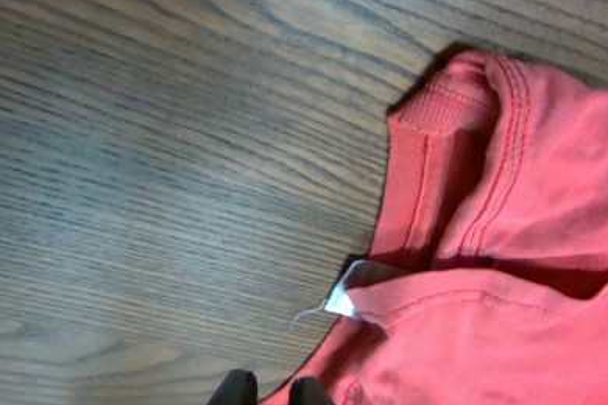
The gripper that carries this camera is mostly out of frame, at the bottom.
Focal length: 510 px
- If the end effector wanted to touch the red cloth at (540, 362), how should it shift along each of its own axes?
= 130 millimetres to the right, 100 millimetres down and 120 millimetres forward
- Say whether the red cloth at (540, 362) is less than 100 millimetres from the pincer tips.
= no
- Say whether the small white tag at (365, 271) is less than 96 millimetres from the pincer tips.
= no
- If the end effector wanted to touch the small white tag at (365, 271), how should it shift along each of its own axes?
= 38 millimetres to the right, 41 millimetres down and 109 millimetres forward
